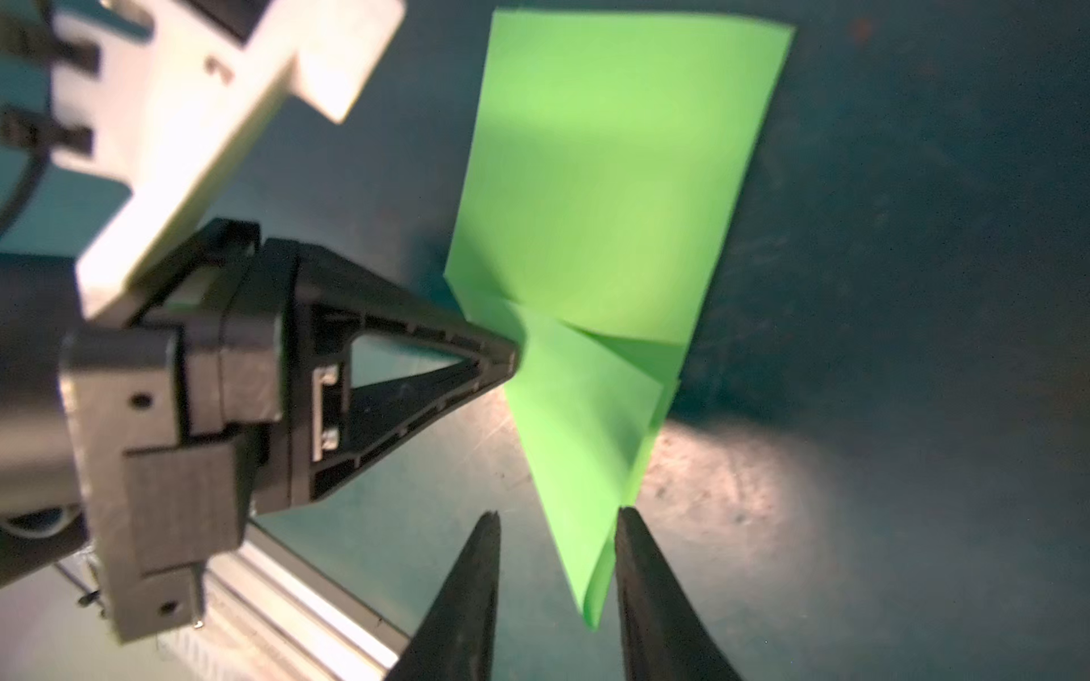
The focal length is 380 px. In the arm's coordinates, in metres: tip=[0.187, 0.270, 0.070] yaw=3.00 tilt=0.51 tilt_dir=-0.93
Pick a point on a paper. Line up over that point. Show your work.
Paper: pixel (608, 206)
Where the gripper would land: (598, 441)
Gap right in the picture ≈ 0.002 m
Gap up in the picture ≈ 0.082 m
Picture right, in the arm's axes = (cos(yaw), sin(yaw)) = (cos(3.00), sin(3.00)) = (-0.990, 0.141)
Picture up, in the arm's axes = (-sin(yaw), cos(yaw)) = (-0.141, -0.990)
Move = gap right · picture right + gap up · picture up = 0.002 · (-0.990, 0.141) + 0.082 · (-0.141, -0.990) = (-0.014, -0.081) m
Goal = tip + move = (0.187, 0.270) + (-0.014, -0.081) = (0.173, 0.189) m
Length of the move = √((-0.014)² + (-0.081)²) = 0.082 m
Lined up to begin with (within 0.02 m)? 0.082 ≥ 0.02, so no
